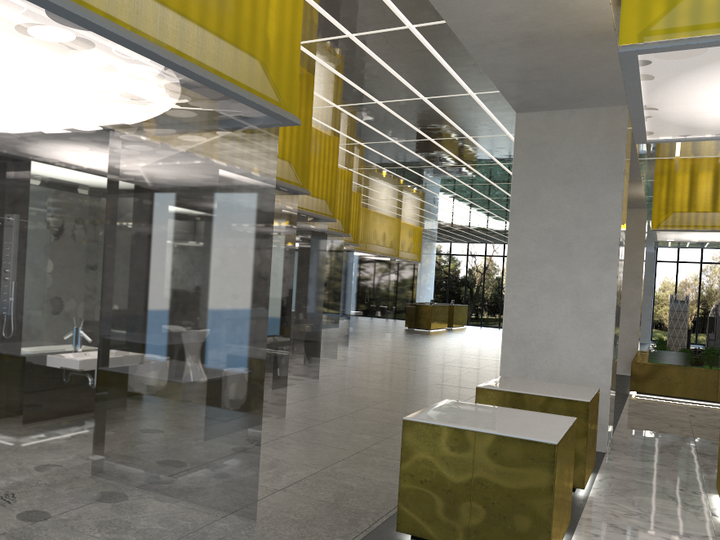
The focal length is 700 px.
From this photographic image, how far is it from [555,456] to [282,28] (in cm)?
439

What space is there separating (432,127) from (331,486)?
9.82 m

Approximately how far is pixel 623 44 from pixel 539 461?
10.8 ft

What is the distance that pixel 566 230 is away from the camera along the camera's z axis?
12.1 m

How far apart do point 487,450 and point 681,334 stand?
16.6 meters

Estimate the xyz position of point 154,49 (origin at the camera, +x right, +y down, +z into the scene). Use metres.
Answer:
(-1.39, -1.52, 4.66)

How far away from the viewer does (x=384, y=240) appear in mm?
35016

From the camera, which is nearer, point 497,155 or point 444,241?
point 497,155

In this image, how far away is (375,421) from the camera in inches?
491

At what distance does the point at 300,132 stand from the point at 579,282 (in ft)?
16.5

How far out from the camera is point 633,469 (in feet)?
35.4

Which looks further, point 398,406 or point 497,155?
point 497,155

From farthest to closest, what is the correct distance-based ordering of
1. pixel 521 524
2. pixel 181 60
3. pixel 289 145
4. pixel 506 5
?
1. pixel 289 145
2. pixel 506 5
3. pixel 521 524
4. pixel 181 60

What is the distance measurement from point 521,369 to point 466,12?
20.6ft

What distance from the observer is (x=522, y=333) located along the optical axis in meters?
12.3

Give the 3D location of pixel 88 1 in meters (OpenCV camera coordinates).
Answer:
(-1.65, -1.66, 4.08)

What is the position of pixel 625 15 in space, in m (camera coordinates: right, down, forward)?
(1.85, -1.82, 5.56)

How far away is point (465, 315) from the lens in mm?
49805

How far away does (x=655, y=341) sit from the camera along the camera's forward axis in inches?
904

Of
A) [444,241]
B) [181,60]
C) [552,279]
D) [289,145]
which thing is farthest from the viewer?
[444,241]

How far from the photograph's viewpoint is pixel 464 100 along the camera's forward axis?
13774mm

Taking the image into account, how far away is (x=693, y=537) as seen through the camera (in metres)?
7.88

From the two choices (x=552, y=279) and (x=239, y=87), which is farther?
(x=552, y=279)
